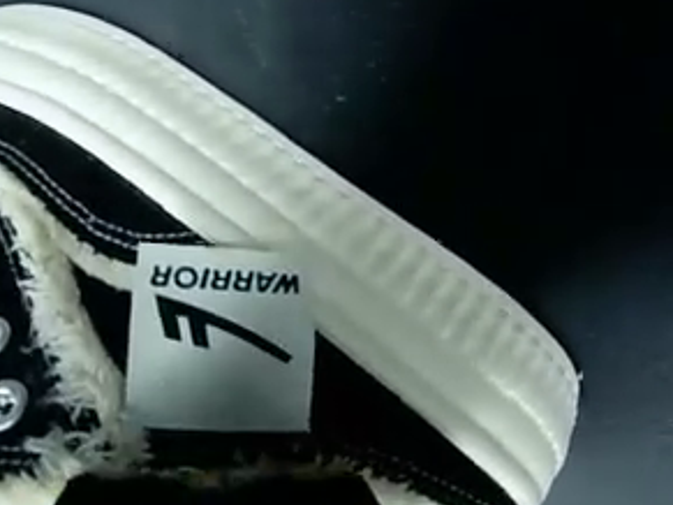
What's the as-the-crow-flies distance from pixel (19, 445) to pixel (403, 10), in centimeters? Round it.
The distance separating pixel (19, 445) and pixel (403, 10) is roughly 11 centimeters.
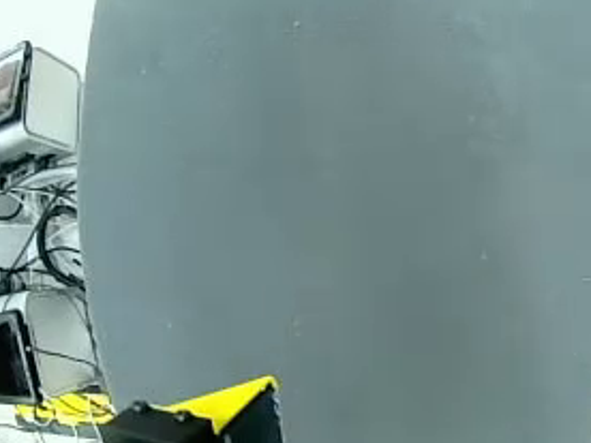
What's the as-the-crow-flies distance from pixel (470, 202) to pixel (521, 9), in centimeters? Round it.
The distance separating pixel (470, 202) and pixel (521, 9) is roughly 13 centimeters.
